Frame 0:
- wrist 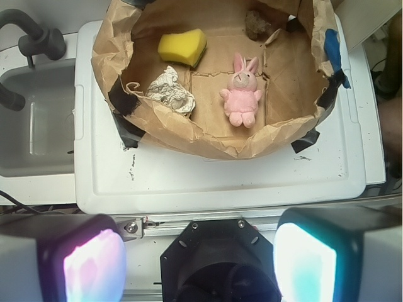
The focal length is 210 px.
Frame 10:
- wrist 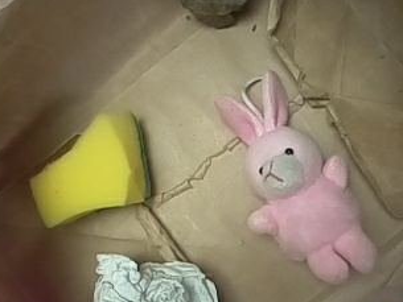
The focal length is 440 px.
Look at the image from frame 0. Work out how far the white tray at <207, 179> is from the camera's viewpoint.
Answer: 11.2 inches
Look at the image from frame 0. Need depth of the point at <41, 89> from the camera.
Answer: 14.1 inches
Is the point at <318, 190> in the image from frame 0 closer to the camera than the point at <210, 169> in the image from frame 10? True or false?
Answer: False
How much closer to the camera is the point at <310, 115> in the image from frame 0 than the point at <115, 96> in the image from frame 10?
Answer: 3.0 inches
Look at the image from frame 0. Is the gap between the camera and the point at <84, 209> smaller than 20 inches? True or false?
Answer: True
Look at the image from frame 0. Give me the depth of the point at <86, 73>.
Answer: 12.1 inches
